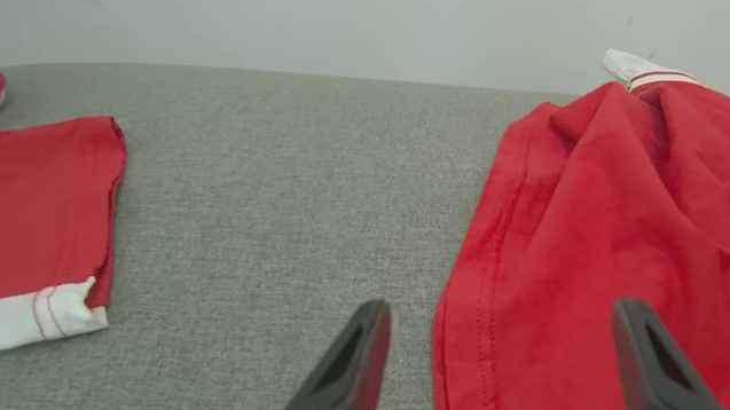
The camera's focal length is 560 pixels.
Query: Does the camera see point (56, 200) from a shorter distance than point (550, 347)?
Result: no
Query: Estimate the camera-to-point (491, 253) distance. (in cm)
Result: 22.3 centimetres
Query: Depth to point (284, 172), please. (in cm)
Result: 28.8 centimetres
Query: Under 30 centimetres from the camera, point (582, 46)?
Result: no
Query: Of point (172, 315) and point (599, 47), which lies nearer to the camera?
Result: point (172, 315)
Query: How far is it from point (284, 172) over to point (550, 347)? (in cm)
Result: 15.9 centimetres
